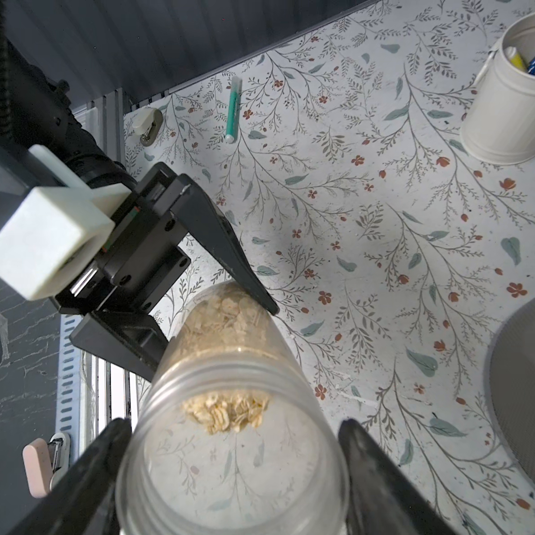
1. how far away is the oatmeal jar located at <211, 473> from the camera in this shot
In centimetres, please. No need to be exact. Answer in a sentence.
That's 9 cm.
